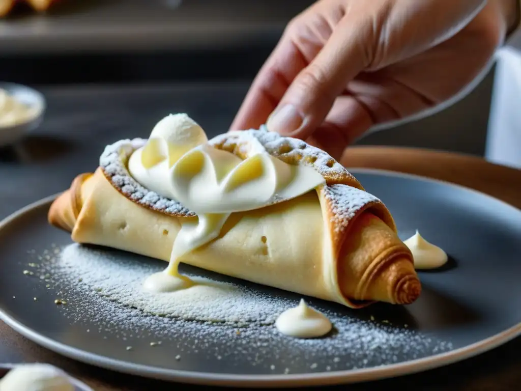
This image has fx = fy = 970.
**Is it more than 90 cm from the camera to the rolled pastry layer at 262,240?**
No.

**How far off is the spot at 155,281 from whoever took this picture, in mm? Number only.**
438

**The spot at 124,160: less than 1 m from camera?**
Yes.

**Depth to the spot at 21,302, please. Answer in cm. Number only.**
42.4

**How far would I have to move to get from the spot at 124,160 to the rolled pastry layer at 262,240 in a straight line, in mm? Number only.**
87

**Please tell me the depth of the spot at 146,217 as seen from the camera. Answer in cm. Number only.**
46.1

